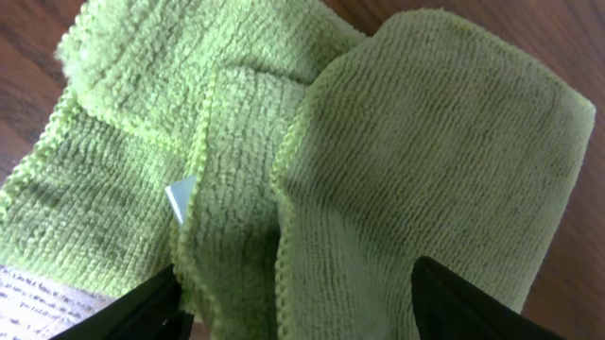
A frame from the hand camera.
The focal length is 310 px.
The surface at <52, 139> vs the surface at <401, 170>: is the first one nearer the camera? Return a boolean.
True
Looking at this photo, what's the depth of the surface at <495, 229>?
11.5 centimetres
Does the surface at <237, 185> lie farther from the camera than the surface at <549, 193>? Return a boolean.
False
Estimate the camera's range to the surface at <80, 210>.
8.9 centimetres
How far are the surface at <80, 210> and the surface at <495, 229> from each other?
14.1 centimetres
